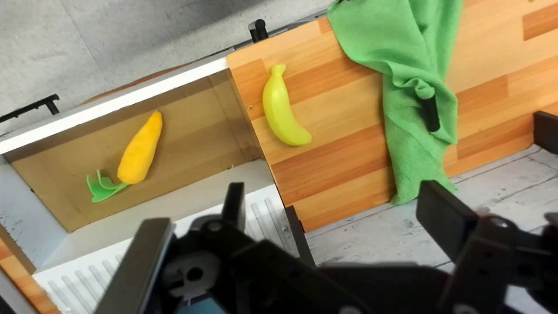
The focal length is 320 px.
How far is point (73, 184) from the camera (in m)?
0.456
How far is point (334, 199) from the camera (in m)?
0.413
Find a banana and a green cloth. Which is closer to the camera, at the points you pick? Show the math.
Banana: pixel (289, 131), depth ≈ 36.1 cm
Green cloth: pixel (396, 34), depth ≈ 32.7 cm
Depths: 32.7 < 36.1
Closer: green cloth
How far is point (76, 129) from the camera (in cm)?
43.1
